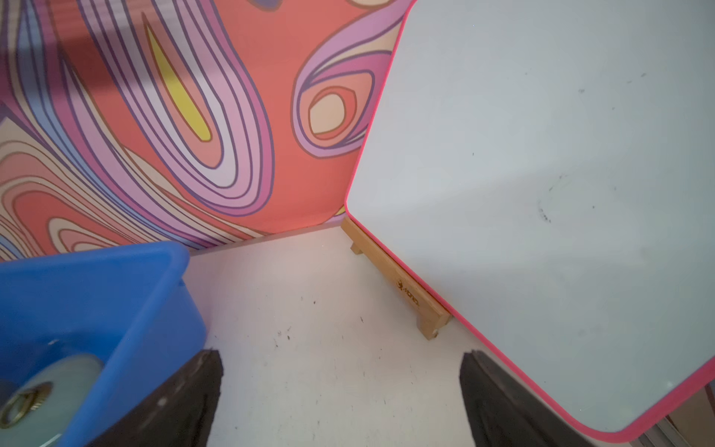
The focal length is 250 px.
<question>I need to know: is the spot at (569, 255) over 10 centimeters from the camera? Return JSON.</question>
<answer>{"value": true}</answer>
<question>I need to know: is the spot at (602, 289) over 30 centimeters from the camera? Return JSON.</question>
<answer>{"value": false}</answer>
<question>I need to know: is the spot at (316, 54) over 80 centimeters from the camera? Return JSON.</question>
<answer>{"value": false}</answer>
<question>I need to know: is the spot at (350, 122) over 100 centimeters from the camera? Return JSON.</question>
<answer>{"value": false}</answer>
